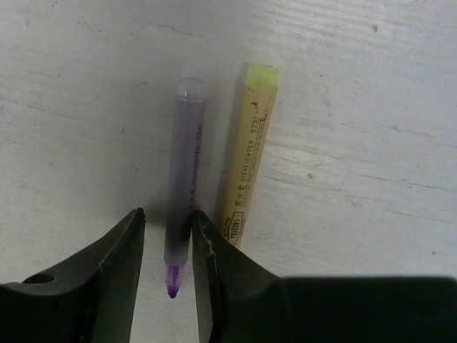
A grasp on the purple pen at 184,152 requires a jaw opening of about 1.1 centimetres.
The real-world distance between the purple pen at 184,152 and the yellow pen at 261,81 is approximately 3.8 centimetres.
